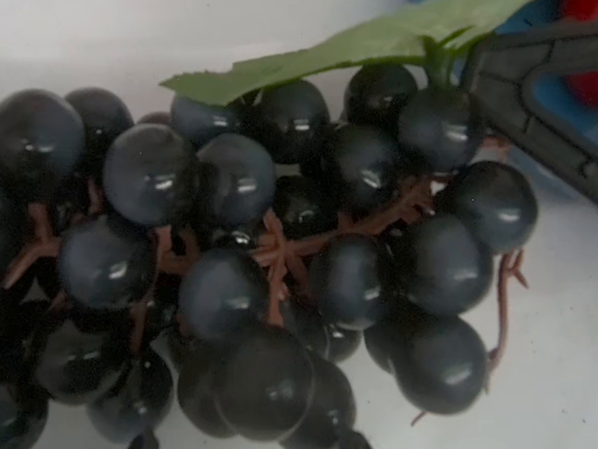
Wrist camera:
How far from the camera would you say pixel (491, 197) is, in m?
0.106 metres
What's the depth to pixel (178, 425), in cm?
13.2 centimetres
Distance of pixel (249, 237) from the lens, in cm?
10.5 centimetres
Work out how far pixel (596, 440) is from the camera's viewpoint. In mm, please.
176 millimetres
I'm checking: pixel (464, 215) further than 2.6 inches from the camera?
Yes
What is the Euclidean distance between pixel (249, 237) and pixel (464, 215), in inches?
1.7 inches
